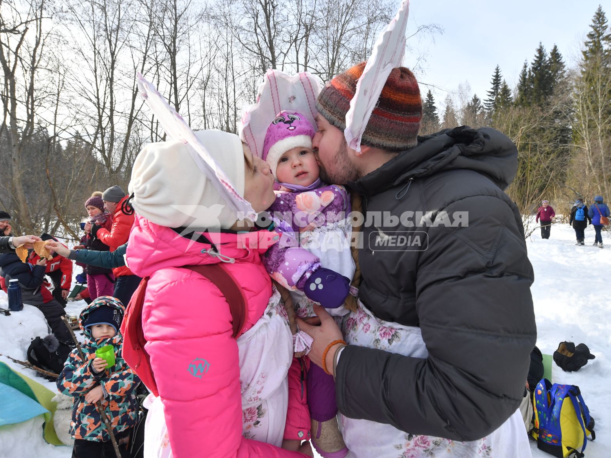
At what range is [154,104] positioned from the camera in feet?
3.99

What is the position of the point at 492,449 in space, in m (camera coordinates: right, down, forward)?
(0.62, 0.72, 1.20)

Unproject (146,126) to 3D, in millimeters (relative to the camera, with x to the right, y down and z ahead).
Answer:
(-6233, -4044, 14932)

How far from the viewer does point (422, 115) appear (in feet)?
4.56

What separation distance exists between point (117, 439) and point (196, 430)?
242 cm

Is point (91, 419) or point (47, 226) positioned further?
point (47, 226)

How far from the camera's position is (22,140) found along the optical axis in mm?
9993

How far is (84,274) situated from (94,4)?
410 inches

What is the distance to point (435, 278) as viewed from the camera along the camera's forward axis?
3.33 ft

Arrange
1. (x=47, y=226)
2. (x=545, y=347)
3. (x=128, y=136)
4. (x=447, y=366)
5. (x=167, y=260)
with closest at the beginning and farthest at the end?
(x=447, y=366) → (x=167, y=260) → (x=545, y=347) → (x=47, y=226) → (x=128, y=136)

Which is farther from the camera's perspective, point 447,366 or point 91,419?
point 91,419

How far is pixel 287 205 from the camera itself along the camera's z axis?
1.53 metres

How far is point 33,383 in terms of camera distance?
3843 millimetres

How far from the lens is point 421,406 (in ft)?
3.32

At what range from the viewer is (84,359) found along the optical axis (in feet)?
9.52

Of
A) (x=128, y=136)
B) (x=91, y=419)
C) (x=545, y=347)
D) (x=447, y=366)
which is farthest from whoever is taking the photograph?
(x=128, y=136)

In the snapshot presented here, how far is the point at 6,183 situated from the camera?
1052 centimetres

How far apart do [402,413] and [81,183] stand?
14.7m

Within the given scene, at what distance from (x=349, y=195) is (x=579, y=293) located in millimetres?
8223

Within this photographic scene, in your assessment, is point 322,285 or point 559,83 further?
point 559,83

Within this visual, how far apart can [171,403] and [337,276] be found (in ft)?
2.06

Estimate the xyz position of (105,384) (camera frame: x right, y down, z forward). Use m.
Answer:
(-1.49, 1.16, 2.83)

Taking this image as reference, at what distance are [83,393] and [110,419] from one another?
0.28 meters
